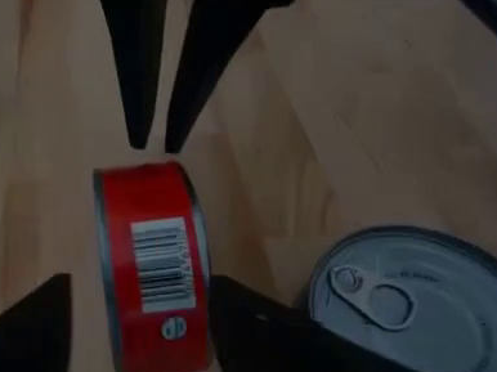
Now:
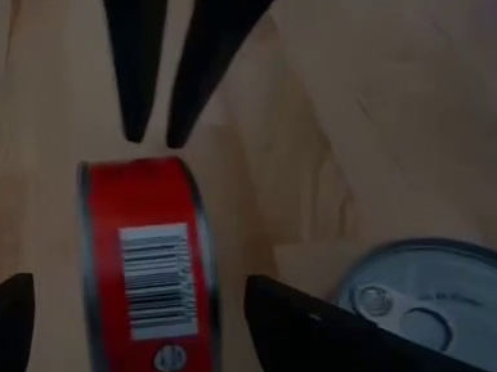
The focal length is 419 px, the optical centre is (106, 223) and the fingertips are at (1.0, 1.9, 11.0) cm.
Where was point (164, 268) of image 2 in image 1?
[168, 254]
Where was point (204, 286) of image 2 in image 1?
[200, 268]
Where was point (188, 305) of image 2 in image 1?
[187, 283]
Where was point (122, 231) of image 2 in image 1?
[133, 224]
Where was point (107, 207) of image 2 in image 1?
[119, 206]
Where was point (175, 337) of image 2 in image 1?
[177, 310]
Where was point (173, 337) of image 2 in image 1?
[175, 310]
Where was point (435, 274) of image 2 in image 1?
[400, 256]
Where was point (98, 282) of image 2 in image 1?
[114, 266]
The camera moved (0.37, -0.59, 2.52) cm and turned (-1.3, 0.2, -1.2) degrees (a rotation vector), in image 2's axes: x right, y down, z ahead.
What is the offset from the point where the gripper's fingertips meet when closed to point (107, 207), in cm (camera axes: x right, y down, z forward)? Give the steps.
In image 1: (119, 206)
Lens distortion: small, but the point shifts too little to triangulate reliably
Depth ≈ 11.3 cm
Right of the camera = (x − centre x) × depth ÷ focal length = (107 − 106) × 11.3 ÷ 419 = 0.0 cm
Down from the camera = (y − centre y) × depth ÷ focal length = (207 − 223) × 11.3 ÷ 419 = -0.4 cm
Offset = (right, down, depth) − fingertips = (0.0, -0.4, 11.3) − (1.0, 1.9, 11.0) = (-1.0, -2.3, 0.3) cm
Would the fingertips close on that exact spot? no
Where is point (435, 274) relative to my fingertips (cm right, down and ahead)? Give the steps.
In image 1: (400, 256)
Lens distortion: small
With the camera's turn undone = (400, 256) rotated by (1.3, -0.2, 1.2) degrees = (397, 252)
Parallax in x = 397 − 435 = -38 px
Pixels from centre = 397 − 106 = 291 px
Depth = (focal length × move right − pixels from centre × move ahead) ÷ parallax = (419 × 0.37 − 291 × 2.52) ÷ (-38) = (155.03 − 733.32) ÷ (-38) = -578.29 ÷ (-38) = 15.2 cm
Right of the camera ≈ 12.1 cm
Down from the camera ≈ 1.9 cm
Offset = (right, down, depth) − fingertips = (12.1, 1.9, 15.2) − (1.0, 1.9, 11.0) = (11.1, 0.0, 4.2) cm
Would the fingertips close on that exact spot? no
